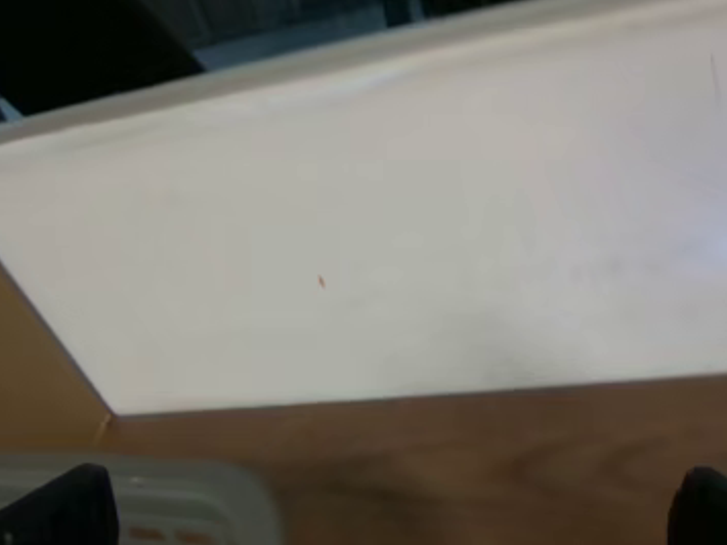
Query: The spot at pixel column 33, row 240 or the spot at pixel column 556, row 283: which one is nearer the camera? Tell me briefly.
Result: the spot at pixel column 556, row 283
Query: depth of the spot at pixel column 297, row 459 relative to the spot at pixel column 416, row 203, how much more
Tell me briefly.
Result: It's 5.1 in farther away.
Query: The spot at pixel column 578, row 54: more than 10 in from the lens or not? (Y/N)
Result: Y
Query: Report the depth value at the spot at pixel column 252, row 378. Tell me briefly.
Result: Close to 30.3 in.
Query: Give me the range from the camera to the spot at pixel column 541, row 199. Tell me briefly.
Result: Roughly 22.0 in.
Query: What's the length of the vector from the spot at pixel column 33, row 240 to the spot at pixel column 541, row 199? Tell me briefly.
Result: Just about 20.2 in.
